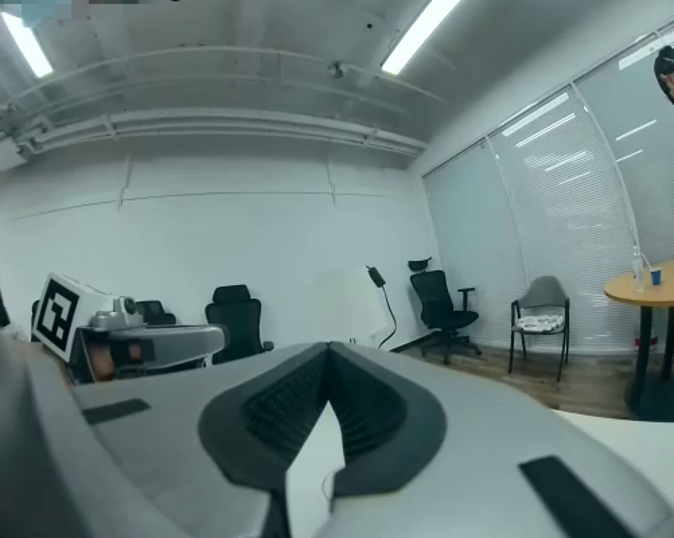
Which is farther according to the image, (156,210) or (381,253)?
(381,253)

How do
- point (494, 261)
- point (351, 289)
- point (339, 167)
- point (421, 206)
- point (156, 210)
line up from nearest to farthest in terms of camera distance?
point (351, 289), point (156, 210), point (494, 261), point (339, 167), point (421, 206)

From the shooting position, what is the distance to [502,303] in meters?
1.88

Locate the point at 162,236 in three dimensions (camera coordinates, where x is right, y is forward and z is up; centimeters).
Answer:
(-172.8, 162.0, 28.7)

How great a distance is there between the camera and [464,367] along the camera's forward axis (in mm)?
1747

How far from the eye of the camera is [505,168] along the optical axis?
62.91 inches

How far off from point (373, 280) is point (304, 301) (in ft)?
5.40

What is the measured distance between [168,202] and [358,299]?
225.2 cm

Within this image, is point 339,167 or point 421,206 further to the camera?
point 421,206

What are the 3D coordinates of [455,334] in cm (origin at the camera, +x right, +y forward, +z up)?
(141.6, 222.4, -80.8)

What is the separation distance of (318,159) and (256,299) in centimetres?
184.9

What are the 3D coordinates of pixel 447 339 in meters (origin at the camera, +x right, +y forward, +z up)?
(1.337, 2.272, -0.883)

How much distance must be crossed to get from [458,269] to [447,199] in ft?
3.02

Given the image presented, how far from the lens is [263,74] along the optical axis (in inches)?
68.12

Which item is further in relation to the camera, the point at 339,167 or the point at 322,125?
the point at 339,167

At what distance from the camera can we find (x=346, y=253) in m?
2.35

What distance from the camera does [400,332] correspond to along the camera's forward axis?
99.62 inches

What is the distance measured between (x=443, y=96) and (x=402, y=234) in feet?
6.63

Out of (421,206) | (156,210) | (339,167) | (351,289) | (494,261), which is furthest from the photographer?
(421,206)

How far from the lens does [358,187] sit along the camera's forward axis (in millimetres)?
2528

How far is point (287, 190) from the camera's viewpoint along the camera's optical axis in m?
2.17

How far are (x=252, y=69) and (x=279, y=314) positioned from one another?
285.0cm

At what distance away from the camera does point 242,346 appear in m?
1.68
